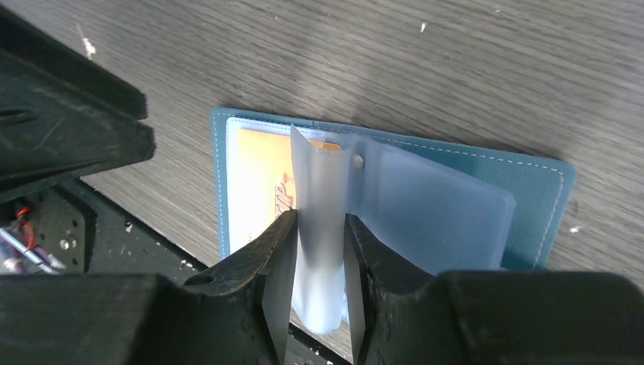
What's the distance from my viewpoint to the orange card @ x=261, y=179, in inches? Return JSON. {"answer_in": 6.6}
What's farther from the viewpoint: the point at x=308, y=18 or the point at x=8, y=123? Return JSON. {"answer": "point at x=308, y=18"}
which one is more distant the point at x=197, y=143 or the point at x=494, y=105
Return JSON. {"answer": "point at x=197, y=143"}
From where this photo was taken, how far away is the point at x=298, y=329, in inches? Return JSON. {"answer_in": 7.9}
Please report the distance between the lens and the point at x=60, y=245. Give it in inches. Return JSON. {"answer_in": 10.5}
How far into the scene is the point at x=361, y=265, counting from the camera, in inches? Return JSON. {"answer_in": 3.4}
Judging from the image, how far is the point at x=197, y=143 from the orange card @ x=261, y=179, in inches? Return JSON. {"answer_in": 2.0}
